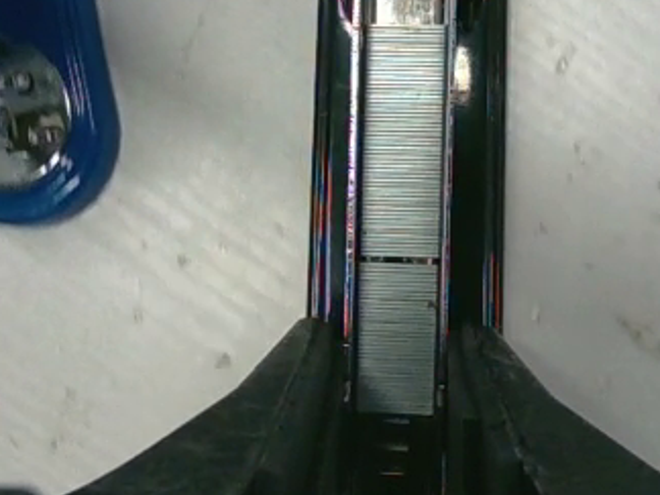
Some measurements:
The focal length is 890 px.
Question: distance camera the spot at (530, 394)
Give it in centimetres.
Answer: 10.6

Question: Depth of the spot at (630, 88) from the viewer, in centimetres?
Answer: 15.4

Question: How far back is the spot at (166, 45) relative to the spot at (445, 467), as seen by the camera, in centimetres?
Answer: 3.2

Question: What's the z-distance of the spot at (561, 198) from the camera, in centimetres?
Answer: 15.8

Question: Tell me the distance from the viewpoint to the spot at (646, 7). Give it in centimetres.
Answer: 15.2

